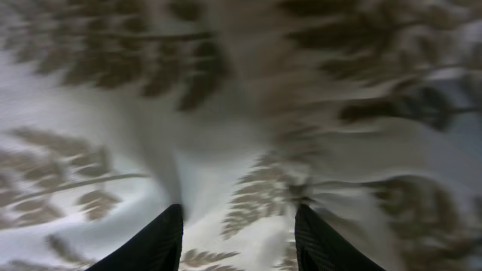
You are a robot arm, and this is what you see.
What distance is the printed clothes at 226,150 from the robot's fingertips?
=> Roughly 3 cm
